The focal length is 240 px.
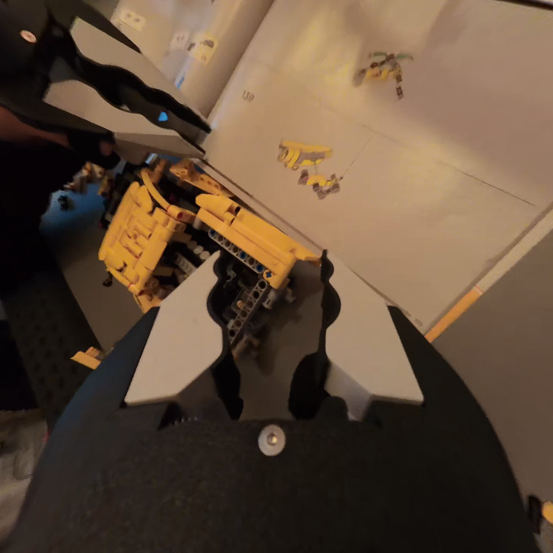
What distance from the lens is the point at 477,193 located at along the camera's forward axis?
0.145 m

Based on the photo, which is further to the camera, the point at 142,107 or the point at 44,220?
the point at 44,220

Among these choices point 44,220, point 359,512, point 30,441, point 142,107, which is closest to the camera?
point 359,512

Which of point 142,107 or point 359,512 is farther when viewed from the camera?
point 142,107

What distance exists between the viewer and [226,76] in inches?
8.41

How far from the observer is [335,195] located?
18.1cm

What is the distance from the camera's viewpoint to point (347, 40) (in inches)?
6.84

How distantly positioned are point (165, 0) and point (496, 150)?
38.2 centimetres

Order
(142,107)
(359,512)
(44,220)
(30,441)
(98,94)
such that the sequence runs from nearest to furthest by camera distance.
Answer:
(359,512), (98,94), (142,107), (30,441), (44,220)

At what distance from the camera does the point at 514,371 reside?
133 mm

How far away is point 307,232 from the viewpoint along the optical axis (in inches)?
7.42

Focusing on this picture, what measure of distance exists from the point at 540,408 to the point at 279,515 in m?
0.171

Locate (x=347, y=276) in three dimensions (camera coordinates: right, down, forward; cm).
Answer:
(3.3, 0.0, 10.9)

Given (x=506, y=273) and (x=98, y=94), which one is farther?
(x=98, y=94)

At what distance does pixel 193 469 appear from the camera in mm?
45

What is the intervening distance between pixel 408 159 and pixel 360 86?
0.224 ft

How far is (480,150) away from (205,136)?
0.212 meters

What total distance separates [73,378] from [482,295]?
0.388 m

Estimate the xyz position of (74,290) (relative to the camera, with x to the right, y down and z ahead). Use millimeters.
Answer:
(-269, 18, 314)

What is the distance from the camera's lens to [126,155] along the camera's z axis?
0.206 meters

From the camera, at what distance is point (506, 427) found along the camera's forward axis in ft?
0.437

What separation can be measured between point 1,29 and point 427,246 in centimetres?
29.5

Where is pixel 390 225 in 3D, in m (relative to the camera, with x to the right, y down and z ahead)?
(0.079, -0.036, 0.164)
